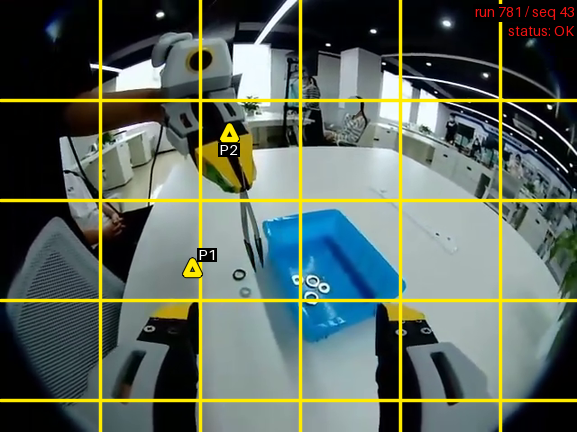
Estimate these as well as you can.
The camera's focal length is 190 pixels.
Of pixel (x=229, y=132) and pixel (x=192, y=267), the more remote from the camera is pixel (x=192, y=267).
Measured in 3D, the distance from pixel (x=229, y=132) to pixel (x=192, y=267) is 19.9 cm.
